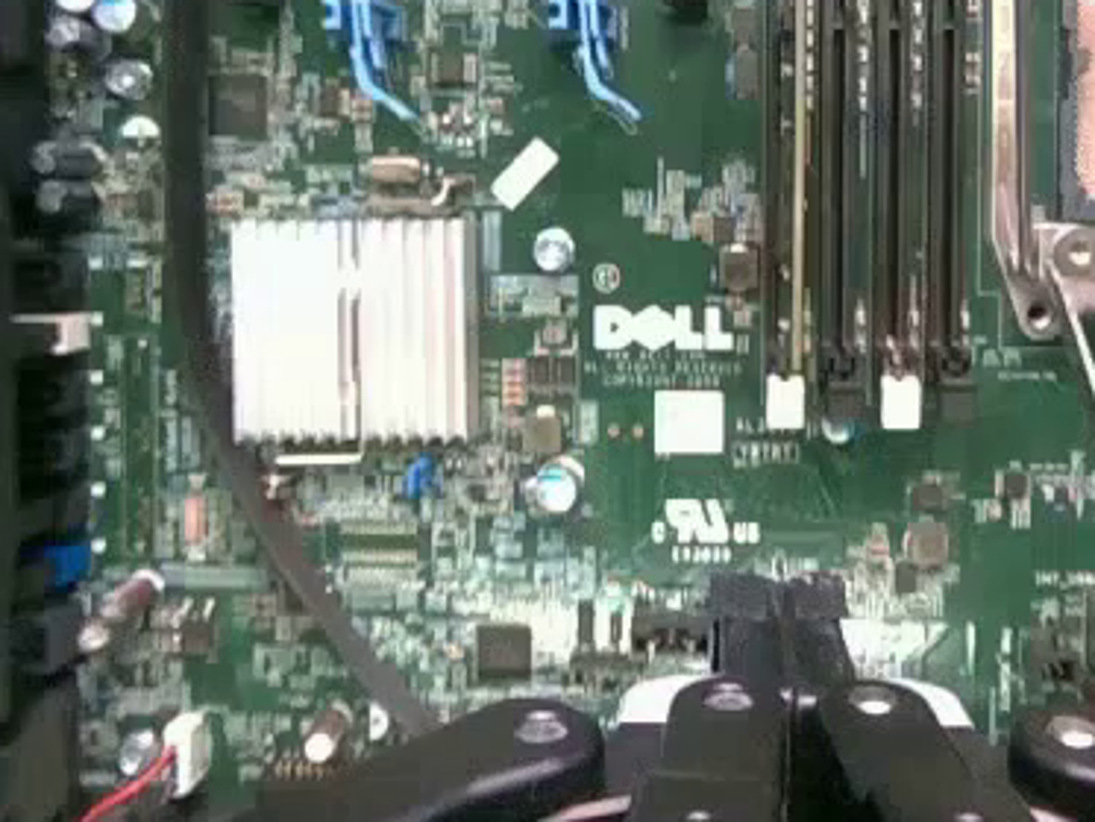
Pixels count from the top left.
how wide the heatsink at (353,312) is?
Approx. 4.4 centimeters.
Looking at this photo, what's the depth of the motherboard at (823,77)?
Approx. 20.9 centimeters.
